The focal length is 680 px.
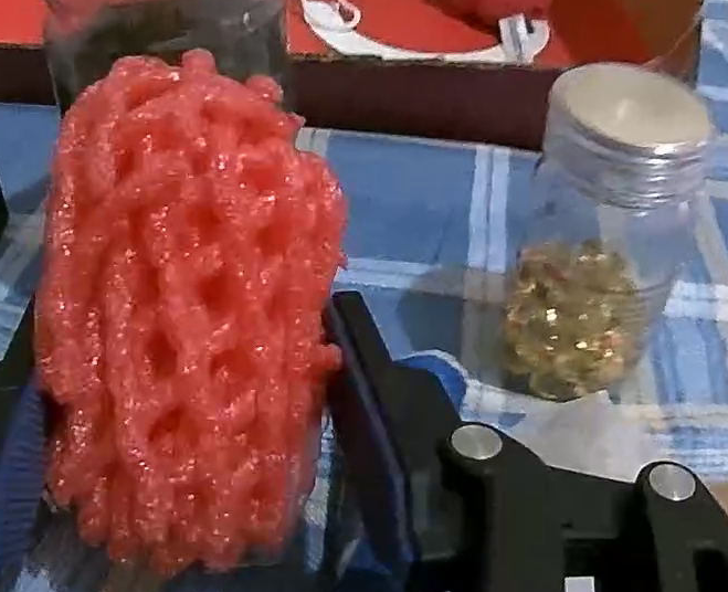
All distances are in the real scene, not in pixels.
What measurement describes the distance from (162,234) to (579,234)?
9.6 cm

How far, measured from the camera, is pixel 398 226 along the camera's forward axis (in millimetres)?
226

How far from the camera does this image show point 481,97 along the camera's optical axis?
0.768ft

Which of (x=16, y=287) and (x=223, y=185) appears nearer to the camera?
(x=223, y=185)

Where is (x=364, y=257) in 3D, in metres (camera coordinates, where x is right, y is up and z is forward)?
(0.000, 0.012, 0.216)

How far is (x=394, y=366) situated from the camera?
0.101 metres

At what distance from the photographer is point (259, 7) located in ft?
0.430

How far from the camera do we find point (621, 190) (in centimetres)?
13.5

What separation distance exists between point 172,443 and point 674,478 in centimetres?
6.7

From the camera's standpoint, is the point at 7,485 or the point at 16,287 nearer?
the point at 7,485

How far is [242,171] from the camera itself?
0.091m

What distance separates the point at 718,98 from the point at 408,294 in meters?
0.211

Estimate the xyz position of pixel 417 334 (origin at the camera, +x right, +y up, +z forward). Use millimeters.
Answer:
(15, -11, 195)

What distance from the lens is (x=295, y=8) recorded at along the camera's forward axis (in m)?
0.345

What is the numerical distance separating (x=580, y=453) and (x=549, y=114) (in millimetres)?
75

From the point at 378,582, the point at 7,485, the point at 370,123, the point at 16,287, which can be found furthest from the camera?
the point at 370,123

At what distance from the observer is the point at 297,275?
99 mm

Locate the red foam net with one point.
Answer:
[188,305]
